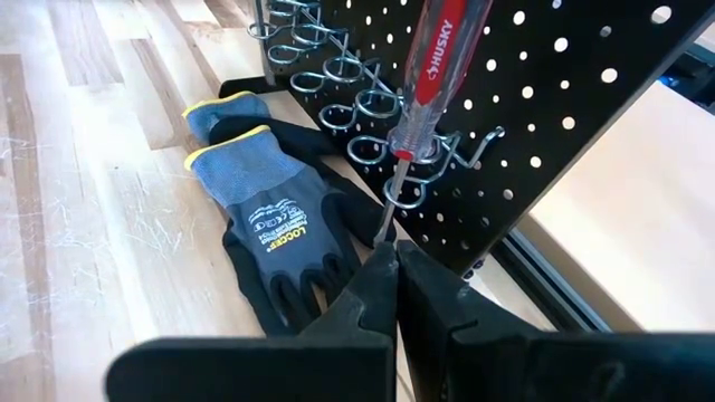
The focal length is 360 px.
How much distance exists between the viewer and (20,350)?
191 millimetres

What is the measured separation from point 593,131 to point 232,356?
0.184 meters

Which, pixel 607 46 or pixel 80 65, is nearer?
pixel 607 46

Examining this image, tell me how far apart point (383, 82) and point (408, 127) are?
0.093 m

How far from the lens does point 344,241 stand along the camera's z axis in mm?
261

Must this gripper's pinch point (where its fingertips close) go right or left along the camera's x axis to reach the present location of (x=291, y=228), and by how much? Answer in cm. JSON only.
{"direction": "left", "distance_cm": 5.7}

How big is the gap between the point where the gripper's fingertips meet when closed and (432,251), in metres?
0.175

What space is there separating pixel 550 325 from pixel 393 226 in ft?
0.515

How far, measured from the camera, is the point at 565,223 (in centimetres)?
41.2

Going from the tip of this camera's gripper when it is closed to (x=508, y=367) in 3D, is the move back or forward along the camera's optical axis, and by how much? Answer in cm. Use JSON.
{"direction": "back", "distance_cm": 6.6}

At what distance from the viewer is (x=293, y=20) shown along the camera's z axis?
29.8 centimetres

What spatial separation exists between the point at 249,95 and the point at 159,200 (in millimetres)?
128

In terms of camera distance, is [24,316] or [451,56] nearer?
[451,56]

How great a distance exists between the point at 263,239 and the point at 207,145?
4.75 inches

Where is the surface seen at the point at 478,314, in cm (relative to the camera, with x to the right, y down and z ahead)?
(2.2, 2.1, 6.5)

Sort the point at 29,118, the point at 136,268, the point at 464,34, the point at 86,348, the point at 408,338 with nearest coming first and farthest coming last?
1. the point at 408,338
2. the point at 464,34
3. the point at 86,348
4. the point at 136,268
5. the point at 29,118

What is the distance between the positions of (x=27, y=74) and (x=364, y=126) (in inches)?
12.13

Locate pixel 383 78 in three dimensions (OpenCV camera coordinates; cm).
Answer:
(2.0, -8.5, 25.8)

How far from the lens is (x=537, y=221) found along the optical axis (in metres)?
0.400

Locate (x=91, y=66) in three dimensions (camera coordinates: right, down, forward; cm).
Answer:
(-25.9, -12.9, 35.2)

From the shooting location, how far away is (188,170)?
0.981 ft

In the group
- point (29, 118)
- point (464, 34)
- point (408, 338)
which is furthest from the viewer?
point (29, 118)

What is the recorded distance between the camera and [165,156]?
0.302 metres

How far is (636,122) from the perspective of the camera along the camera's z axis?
0.677 meters

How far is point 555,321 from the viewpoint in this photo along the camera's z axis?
298 mm

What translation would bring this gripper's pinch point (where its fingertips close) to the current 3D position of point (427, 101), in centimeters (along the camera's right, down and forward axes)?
(2.1, -6.2, 5.2)

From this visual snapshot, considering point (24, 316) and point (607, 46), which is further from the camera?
point (24, 316)
